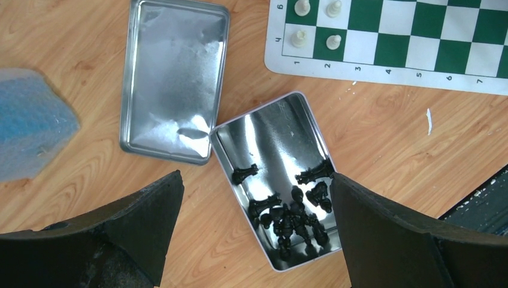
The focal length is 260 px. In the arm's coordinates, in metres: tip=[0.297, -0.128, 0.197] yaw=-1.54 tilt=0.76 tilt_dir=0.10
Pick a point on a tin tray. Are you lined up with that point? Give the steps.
Tin tray: at (270, 138)
Spot straight below the gripper: (266, 141)
Offset right in the picture ≈ 0.005 m
Offset up in the picture ≈ 0.005 m
Picture right, in the arm's axes = (cos(yaw), sin(yaw)) = (cos(-1.54), sin(-1.54)) = (0.031, -1.000)
Picture up, in the arm's axes = (-sin(yaw), cos(yaw)) = (1.000, 0.031)
Move = offset right * picture right + offset up * picture up = 0.005 * (0.031, -1.000) + 0.005 * (1.000, 0.031) = (0.005, -0.005) m
New position = tip + move = (0.297, -0.128) + (0.005, -0.005) = (0.302, -0.133) m
Length of the move = sqrt(0.005^2 + (-0.005)^2) = 0.007 m
Lined up (within 0.02 m)? 0.007 < 0.02, so yes
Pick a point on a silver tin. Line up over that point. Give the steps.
Silver tin: at (178, 28)
Spot straight below the gripper: (266, 141)
Offset right in the picture ≈ -0.108 m
Offset up in the picture ≈ 0.136 m
Picture right, in the arm's axes = (cos(yaw), sin(yaw)) = (cos(-1.54), sin(-1.54)) = (0.031, -1.000)
Picture up, in the arm's axes = (-sin(yaw), cos(yaw)) = (1.000, 0.031)
Move = offset right * picture right + offset up * picture up = -0.108 * (0.031, -1.000) + 0.136 * (1.000, 0.031) = (0.133, 0.112) m
New position = tip + move = (0.297, -0.128) + (0.133, 0.112) = (0.430, -0.016) m
Length of the move = sqrt(0.133^2 + 0.112^2) = 0.174 m
Lined up to begin with (within 0.02 m)? 0.174 >= 0.02, so no
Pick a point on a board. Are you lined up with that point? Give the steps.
Board: at (424, 43)
Spot straight below the gripper: (266, 141)
Offset right in the picture ≈ 0.187 m
Offset up in the picture ≈ 0.121 m
Picture right, in the arm's axes = (cos(yaw), sin(yaw)) = (cos(-1.54), sin(-1.54)) = (0.031, -1.000)
Picture up, in the arm's axes = (-sin(yaw), cos(yaw)) = (1.000, 0.031)
Move = offset right * picture right + offset up * picture up = 0.187 * (0.031, -1.000) + 0.121 * (1.000, 0.031) = (0.127, -0.183) m
New position = tip + move = (0.297, -0.128) + (0.127, -0.183) = (0.424, -0.311) m
Length of the move = sqrt(0.127^2 + (-0.183)^2) = 0.223 m
Lined up (within 0.02 m)? 0.223 >= 0.02, so no
